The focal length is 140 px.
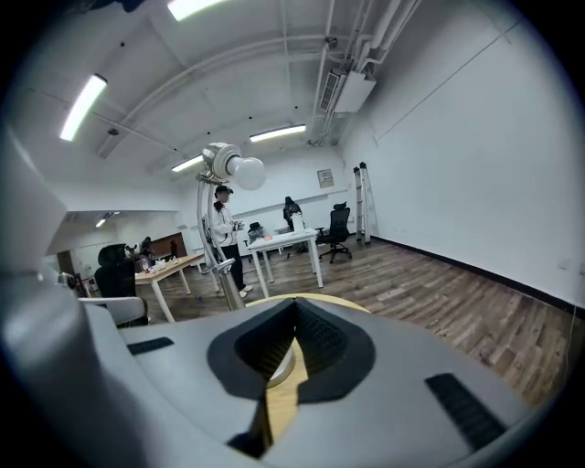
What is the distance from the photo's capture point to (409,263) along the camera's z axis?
1701 millimetres

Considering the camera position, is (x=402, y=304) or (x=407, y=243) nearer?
(x=402, y=304)

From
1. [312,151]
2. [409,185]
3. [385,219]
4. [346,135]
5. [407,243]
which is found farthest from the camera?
[312,151]

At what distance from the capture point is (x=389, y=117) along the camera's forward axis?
5.414 ft

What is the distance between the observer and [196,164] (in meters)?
3.654

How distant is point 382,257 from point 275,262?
7.712ft

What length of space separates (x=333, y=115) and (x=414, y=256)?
3.345 meters

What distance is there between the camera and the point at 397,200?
7.220 ft

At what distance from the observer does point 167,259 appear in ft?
13.194

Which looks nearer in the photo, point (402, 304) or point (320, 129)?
point (402, 304)

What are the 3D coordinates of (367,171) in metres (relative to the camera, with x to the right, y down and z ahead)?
(1.780, -1.395, 2.897)

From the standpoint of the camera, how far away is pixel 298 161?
161.61 inches

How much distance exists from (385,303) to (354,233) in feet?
10.778

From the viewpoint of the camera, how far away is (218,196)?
6.265 feet

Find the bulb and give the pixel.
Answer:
(245,171)

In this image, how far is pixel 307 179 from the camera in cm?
416.5

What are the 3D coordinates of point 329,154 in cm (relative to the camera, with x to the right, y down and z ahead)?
(117.5, -241.6, 403.5)

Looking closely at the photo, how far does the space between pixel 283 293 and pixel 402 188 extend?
261.2 cm
